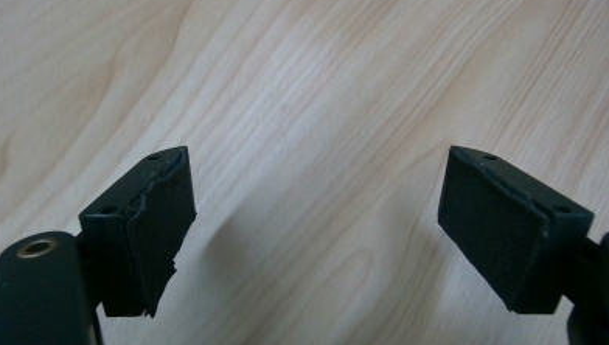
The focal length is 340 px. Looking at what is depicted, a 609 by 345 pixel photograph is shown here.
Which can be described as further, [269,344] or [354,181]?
[354,181]

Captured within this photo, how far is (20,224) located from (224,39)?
0.104 meters

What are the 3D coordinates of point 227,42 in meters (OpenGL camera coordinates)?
(-0.033, 0.056, -0.144)

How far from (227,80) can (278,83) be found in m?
0.021

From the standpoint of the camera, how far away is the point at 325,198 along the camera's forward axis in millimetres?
115

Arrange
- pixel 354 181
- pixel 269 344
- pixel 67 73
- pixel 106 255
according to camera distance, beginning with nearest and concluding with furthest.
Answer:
1. pixel 106 255
2. pixel 269 344
3. pixel 354 181
4. pixel 67 73

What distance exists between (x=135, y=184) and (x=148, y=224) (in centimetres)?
1.0

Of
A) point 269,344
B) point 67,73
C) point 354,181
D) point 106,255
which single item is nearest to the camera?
point 106,255

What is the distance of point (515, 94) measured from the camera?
5.16 inches

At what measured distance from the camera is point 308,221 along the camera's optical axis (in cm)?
11.2

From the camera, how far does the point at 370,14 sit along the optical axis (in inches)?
5.87

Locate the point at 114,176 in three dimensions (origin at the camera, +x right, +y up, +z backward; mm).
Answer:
(-69, -1, -120)

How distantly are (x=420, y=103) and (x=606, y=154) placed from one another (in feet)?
0.216

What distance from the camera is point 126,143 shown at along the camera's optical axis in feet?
0.410

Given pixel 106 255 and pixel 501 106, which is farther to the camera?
pixel 501 106

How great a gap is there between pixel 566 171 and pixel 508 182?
0.071 metres

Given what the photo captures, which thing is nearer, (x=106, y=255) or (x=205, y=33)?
(x=106, y=255)

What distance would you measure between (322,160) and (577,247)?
0.252 feet

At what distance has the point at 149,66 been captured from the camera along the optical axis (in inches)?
5.51

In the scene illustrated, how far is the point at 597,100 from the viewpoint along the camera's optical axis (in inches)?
5.10

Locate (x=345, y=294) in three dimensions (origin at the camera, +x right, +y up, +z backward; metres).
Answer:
(0.012, -0.037, -0.103)

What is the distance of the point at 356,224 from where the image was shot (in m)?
0.111

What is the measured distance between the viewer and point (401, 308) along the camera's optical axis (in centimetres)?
10.1
